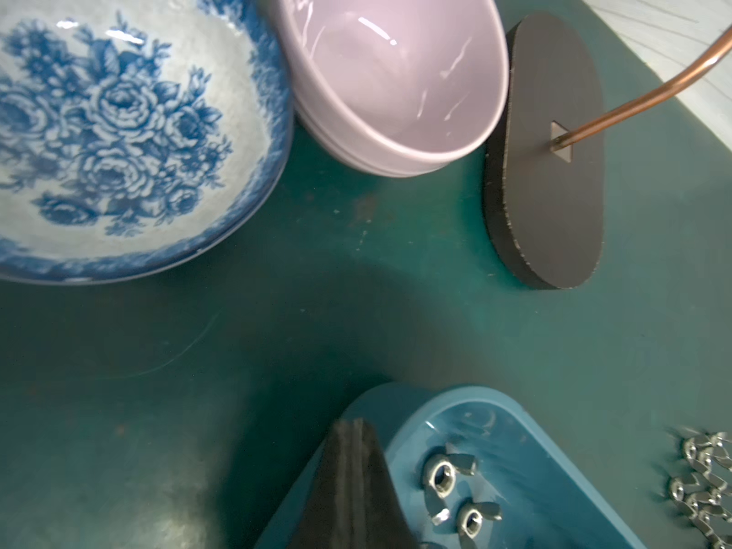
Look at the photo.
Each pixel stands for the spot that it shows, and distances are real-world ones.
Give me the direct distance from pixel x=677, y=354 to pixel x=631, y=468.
13.7 cm
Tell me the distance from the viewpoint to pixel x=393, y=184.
19.1 cm
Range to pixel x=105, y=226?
10.8 cm
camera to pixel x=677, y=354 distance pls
33.3 cm
